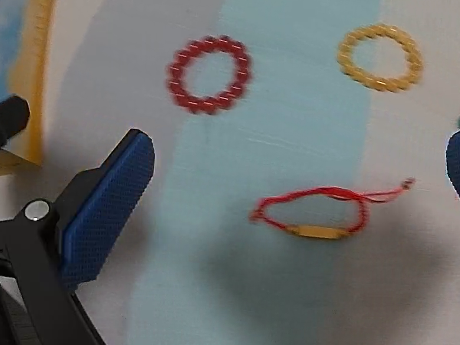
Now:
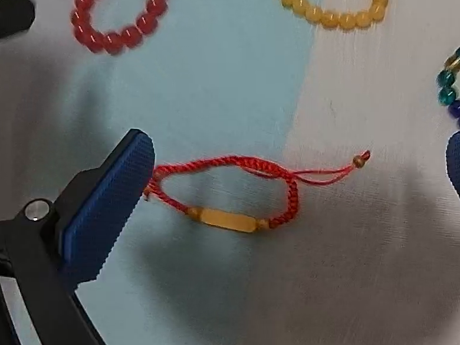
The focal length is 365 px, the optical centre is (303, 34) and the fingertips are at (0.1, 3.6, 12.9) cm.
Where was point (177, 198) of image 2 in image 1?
[279, 220]
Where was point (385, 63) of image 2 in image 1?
[421, 115]
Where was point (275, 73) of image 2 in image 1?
[344, 126]
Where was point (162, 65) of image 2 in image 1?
[254, 122]
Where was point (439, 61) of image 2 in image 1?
[459, 110]
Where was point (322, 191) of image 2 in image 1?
[382, 207]
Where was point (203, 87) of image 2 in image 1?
[291, 139]
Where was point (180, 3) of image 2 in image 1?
[262, 72]
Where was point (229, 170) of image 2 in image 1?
[316, 197]
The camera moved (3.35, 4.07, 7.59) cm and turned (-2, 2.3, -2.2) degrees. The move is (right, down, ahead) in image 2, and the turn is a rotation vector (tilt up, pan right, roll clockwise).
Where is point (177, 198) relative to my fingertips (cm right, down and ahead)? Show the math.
Same point in image 1: (279, 220)
Lens distortion: too large to triangulate
Depth by eye ≈ 16.8 cm
Right of the camera ≈ -6.5 cm
Down from the camera ≈ 8.5 cm
From the fingertips = (right, down, depth) - fingertips = (-6.5, 8.5, 16.8) - (0.1, 3.6, 12.9) = (-6.6, 4.9, 3.9) cm
Is that point where the fingertips would close? no
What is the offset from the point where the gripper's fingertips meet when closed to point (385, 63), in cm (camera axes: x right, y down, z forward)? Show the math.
Same point in image 1: (421, 115)
Lens distortion: too large to triangulate
Depth by eye ≈ 20.1 cm
Right of the camera = (x - centre x) · depth / focal length = (385 - 303) · 20.1 / 365 = 4.5 cm
Down from the camera = (y - centre y) · depth / focal length = (63 - 34) · 20.1 / 365 = 1.6 cm
From the fingertips = (right, down, depth) - fingertips = (4.5, 1.6, 20.1) - (0.1, 3.6, 12.9) = (4.4, -2.0, 7.2) cm
Is that point where the fingertips would close? no
